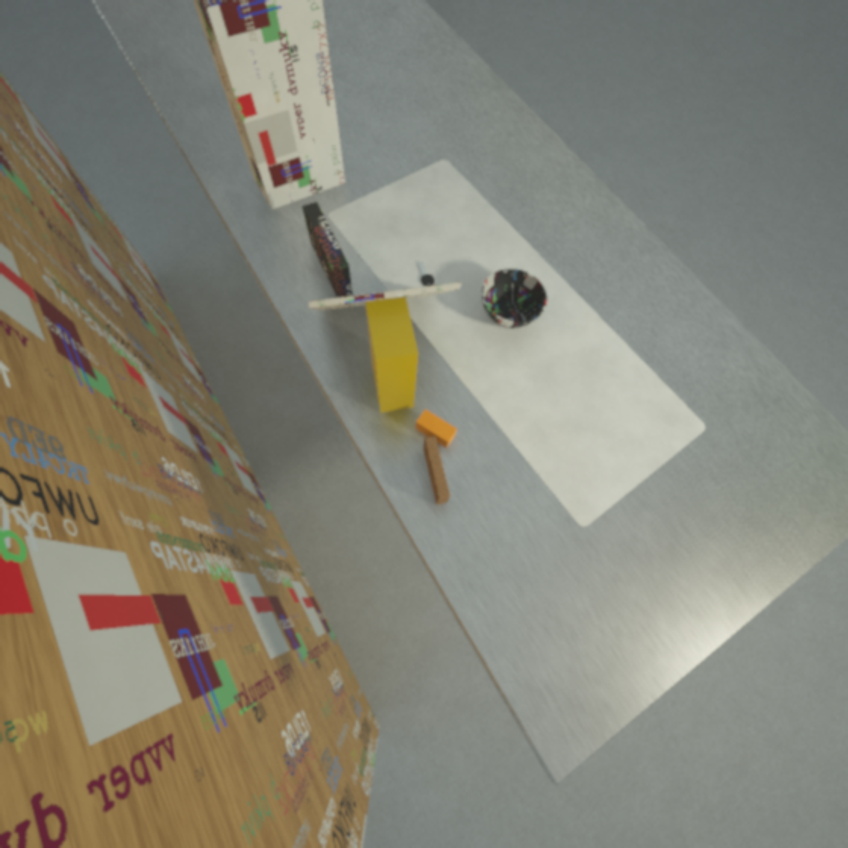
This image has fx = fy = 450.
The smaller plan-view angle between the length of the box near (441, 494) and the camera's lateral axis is 77°.
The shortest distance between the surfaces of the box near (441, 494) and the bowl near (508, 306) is 18.1 cm.
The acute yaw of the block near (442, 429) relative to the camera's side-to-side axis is 33°.
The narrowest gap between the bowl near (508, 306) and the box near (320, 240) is 17.2 cm.
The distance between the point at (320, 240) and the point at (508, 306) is 26.5 cm.
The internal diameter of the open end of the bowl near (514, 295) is 8.2 cm.
